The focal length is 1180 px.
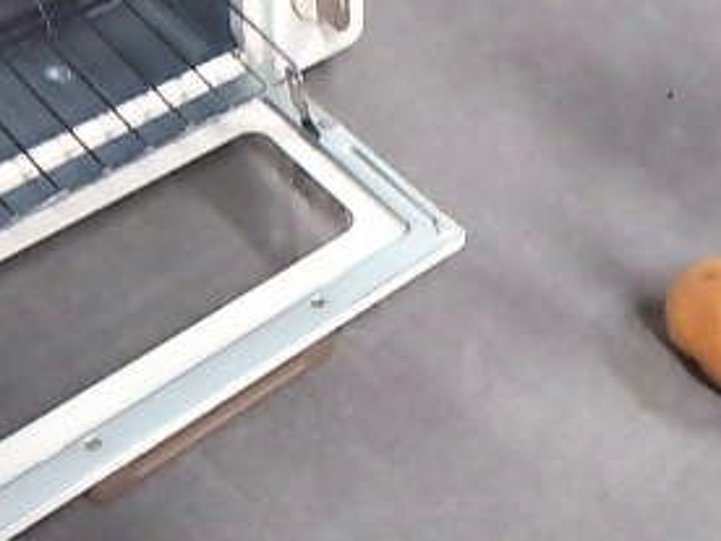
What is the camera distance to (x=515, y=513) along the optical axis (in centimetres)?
55.4

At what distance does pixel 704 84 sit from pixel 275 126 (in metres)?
0.275

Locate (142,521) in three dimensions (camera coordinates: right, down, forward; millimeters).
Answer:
(-99, 114, 545)

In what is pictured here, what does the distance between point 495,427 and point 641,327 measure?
10.4 cm

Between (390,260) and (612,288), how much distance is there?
0.137 m

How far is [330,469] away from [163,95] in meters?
0.213

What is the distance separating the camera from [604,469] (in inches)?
22.47

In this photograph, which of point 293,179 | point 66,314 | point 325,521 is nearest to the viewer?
point 325,521

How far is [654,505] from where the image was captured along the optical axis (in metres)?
0.560

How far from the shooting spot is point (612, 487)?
0.565 m

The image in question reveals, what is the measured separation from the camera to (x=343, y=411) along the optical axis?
584 mm

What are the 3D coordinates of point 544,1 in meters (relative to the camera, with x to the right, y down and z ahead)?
(0.119, -0.173, 0.772)

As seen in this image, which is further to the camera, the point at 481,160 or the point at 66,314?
the point at 481,160

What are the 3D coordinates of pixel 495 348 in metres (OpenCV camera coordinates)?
(0.070, 0.041, 0.610)

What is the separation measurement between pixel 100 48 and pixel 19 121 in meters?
0.068

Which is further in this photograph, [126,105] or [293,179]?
[293,179]

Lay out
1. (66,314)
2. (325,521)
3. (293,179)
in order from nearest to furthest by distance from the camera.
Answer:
(325,521), (66,314), (293,179)

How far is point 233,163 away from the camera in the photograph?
675 mm

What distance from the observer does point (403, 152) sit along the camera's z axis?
688 millimetres

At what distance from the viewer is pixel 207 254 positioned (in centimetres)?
63.7

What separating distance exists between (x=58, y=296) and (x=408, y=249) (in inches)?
7.08

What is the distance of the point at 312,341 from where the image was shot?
54.8 cm

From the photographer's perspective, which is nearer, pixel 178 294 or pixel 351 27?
pixel 178 294
